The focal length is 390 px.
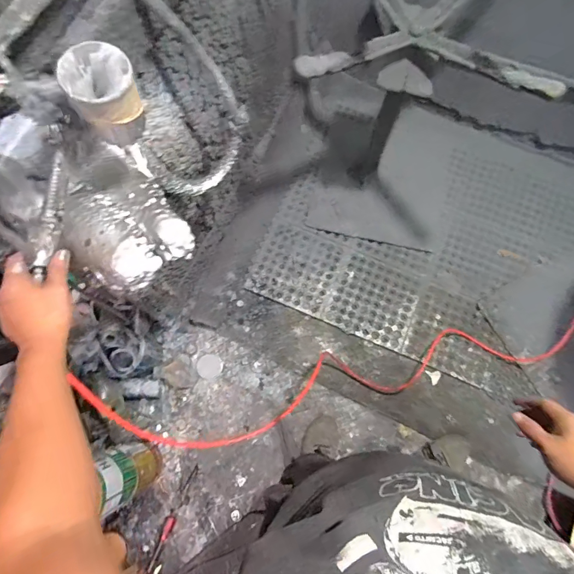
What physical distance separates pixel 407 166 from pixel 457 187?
216mm

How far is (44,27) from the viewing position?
0.539m

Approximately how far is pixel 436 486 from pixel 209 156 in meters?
0.874

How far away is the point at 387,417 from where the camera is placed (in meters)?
1.358

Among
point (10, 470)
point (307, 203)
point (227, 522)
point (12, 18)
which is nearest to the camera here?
point (10, 470)

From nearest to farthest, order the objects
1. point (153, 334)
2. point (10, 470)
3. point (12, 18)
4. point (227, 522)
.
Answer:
1. point (10, 470)
2. point (12, 18)
3. point (227, 522)
4. point (153, 334)

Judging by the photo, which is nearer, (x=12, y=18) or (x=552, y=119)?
(x=12, y=18)

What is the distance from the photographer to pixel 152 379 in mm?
1308

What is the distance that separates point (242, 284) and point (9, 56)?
1041mm

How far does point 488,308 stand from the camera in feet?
4.702

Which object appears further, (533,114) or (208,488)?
(533,114)

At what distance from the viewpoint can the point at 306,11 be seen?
1.477 meters

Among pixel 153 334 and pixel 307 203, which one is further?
pixel 307 203

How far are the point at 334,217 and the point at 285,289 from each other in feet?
1.163

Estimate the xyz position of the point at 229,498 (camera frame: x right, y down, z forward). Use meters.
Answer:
(-0.189, 0.692, 1.291)

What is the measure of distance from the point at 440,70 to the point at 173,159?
125.1cm

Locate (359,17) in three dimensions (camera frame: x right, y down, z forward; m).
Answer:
(0.257, -0.957, 1.400)

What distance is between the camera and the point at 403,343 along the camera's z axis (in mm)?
1411

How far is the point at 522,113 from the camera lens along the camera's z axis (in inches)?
60.74

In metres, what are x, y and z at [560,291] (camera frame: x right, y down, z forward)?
(0.950, 0.016, 1.373)

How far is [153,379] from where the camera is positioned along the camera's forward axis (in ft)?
4.309

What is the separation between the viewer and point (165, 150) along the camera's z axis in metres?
0.773

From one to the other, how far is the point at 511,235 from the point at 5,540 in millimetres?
1662
